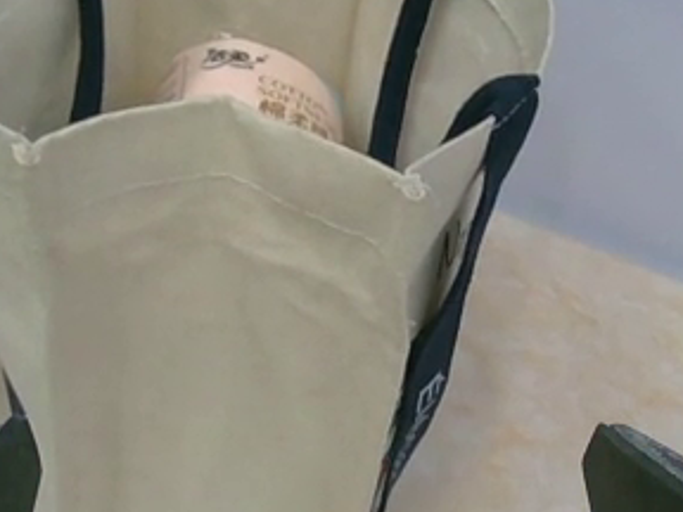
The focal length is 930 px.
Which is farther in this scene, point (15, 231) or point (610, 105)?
point (610, 105)

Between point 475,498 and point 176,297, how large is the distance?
0.834 feet

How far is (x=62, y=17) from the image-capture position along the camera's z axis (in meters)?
0.431

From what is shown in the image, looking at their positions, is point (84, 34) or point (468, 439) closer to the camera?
point (84, 34)

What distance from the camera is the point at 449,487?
1.638 feet

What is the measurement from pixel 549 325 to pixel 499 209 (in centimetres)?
12.4

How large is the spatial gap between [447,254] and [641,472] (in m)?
0.210

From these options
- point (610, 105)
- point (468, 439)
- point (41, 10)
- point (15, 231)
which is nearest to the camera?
point (15, 231)

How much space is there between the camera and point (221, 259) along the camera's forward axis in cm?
30.5

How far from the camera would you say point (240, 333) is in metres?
0.321

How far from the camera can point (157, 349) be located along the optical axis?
0.321 meters

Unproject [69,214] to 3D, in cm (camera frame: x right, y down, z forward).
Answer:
(-7.6, -1.1, 26.2)

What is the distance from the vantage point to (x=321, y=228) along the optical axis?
0.282 meters

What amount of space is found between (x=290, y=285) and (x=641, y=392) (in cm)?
35.8

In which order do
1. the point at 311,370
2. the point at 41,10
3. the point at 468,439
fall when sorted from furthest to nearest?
the point at 468,439 > the point at 41,10 > the point at 311,370

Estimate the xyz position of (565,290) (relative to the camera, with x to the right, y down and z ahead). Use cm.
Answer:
(15.6, 2.5, 65.0)

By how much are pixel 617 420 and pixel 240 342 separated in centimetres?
32.1

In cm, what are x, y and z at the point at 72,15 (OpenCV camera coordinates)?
(-12.5, -11.1, 43.7)

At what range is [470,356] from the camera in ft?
1.907

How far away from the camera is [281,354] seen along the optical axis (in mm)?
321

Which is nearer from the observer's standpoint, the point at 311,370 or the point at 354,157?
the point at 354,157

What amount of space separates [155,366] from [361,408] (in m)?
0.076

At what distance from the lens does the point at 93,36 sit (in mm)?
440
